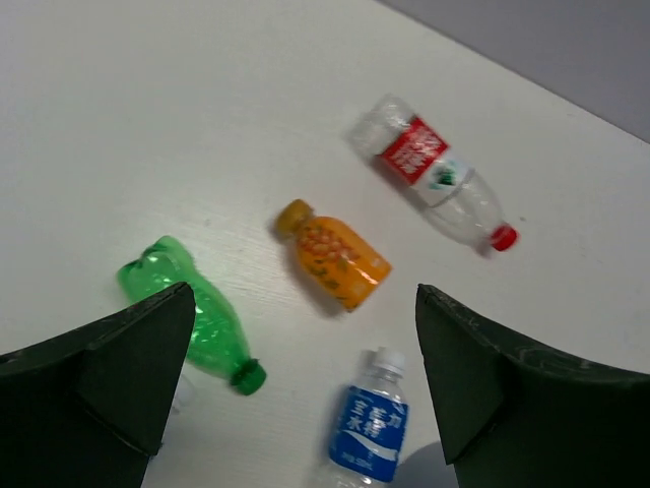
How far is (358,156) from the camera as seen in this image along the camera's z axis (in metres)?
0.467

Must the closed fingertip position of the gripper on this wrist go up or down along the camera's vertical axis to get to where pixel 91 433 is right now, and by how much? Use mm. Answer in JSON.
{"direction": "down", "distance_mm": 23}

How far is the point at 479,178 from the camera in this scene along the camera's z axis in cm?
44.9

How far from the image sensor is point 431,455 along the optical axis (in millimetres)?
431

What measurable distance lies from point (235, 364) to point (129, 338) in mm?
270

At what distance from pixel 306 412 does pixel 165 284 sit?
190mm

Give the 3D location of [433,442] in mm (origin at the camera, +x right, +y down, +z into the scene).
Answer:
(127, 214, 435)

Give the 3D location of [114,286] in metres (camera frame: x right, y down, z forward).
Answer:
(-0.186, 0.035, 0.362)

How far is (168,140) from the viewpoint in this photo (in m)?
0.401

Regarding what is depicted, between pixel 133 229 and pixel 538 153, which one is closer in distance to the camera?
pixel 133 229

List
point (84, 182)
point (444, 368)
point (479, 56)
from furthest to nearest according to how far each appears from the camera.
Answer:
1. point (479, 56)
2. point (84, 182)
3. point (444, 368)

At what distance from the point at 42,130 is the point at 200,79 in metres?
0.159

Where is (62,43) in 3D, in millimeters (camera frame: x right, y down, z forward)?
(-249, -200, 385)

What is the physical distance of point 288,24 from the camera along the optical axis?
468 millimetres

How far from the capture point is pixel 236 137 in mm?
424

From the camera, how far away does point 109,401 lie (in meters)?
0.091

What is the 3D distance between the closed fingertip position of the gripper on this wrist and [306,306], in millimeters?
271

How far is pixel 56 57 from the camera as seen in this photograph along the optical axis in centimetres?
38.1

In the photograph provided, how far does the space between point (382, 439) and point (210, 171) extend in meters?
0.305

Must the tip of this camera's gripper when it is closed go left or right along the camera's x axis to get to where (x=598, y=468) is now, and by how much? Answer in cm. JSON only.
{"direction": "right", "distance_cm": 4.5}

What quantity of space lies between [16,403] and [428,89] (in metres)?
0.544

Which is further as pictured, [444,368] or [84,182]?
[84,182]

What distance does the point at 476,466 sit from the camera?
0.296 ft

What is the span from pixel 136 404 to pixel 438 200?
1.301ft

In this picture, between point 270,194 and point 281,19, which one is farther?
point 281,19

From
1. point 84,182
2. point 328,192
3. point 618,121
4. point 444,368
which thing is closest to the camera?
point 444,368

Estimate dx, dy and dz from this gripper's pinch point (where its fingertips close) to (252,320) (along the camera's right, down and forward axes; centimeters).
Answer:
(-5.9, 5.6, 24.7)
